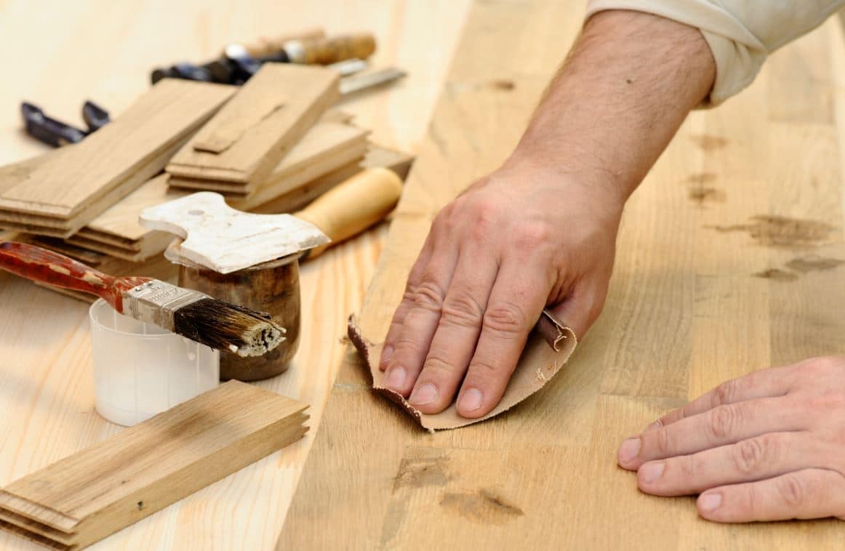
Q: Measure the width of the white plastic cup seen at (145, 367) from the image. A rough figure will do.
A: 7 cm wide.
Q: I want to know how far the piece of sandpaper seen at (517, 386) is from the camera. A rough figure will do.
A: The piece of sandpaper seen at (517, 386) sits about 95 cm away.
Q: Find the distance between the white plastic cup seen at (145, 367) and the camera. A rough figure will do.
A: 92 cm, roughly.
